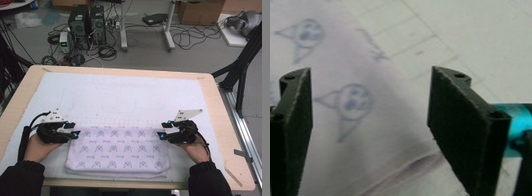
Which sits closer to the camera, the spot at pixel [285, 172] or the mat at [512, 5], in this frame? Answer: The spot at pixel [285, 172].
Which is closer to the camera if you compare the spot at pixel [458, 63] and the spot at pixel [298, 93]? Answer: The spot at pixel [298, 93].
between the spot at pixel [301, 101] and the spot at pixel [407, 105] which is further from camera Answer: The spot at pixel [407, 105].
How long would a straight line from the mat at [512, 5] to the spot at pixel [458, 63] be? I need it in centimeters. Answer: Roughly 6 cm.
Please compute the straight-line distance between the spot at pixel [445, 167] and the spot at pixel [285, 172]. I need it in centimeters. Answer: Roughly 9 cm.
Depth of the spot at pixel [321, 162] from the viewer? I need it in centimeters. Answer: Roughly 13 cm.
How far does the camera sit from the spot at pixel [445, 167]? I need it in centimeters. Answer: Roughly 14 cm.
